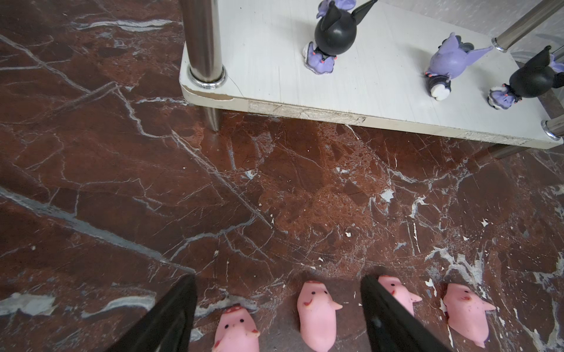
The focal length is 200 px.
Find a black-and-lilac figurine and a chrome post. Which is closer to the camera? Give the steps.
Black-and-lilac figurine: pixel (457, 54), depth ≈ 21.2 cm
Chrome post: pixel (206, 72), depth ≈ 15.0 cm
Depths: 15.0 < 21.2
Closer to the camera: chrome post
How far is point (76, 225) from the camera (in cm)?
15.9
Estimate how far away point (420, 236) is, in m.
0.24
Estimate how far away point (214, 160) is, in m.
0.21
